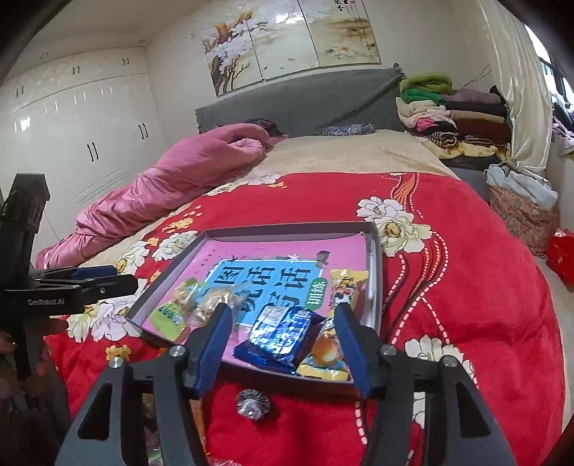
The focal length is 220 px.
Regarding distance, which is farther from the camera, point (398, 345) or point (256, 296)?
point (256, 296)

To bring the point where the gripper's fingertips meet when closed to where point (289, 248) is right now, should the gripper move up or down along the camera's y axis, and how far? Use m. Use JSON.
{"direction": "up", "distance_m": 0.040}

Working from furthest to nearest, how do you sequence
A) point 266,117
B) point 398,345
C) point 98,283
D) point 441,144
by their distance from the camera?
point 266,117, point 441,144, point 398,345, point 98,283

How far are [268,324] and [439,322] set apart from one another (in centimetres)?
17.3

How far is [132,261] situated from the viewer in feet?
1.363

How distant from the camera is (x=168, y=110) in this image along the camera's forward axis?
7.225 feet

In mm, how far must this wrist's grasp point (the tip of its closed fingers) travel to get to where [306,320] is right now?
64

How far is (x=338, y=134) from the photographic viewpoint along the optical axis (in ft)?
5.092

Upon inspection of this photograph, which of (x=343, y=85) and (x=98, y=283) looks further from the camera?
(x=343, y=85)

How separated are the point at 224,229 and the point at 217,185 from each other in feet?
1.950

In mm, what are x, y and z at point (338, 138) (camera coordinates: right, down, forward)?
(369, -764, 1332)

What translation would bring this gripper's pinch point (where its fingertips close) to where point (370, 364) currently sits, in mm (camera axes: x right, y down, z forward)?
(31, 6, -59)

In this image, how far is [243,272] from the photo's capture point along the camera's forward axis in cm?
31.4

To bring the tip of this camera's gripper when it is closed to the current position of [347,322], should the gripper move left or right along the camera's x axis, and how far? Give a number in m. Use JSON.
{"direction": "right", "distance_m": 0.029}

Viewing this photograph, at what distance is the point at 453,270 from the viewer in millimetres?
206

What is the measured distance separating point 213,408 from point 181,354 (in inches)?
5.47

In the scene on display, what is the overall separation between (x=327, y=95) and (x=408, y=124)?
0.795 meters

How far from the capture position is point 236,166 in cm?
93.5

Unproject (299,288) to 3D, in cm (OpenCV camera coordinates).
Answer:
(1.8, 4.5, 26.2)

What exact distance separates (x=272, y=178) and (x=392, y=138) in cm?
96.5

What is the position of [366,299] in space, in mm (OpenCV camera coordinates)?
(86, 52, 218)

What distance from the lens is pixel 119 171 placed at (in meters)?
1.876

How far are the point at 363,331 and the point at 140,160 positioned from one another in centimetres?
297.8

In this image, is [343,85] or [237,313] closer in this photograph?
[237,313]

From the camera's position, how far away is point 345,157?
804 mm

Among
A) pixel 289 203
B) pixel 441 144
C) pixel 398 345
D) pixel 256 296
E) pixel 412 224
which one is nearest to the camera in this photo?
pixel 398 345

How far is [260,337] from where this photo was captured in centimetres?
18.3
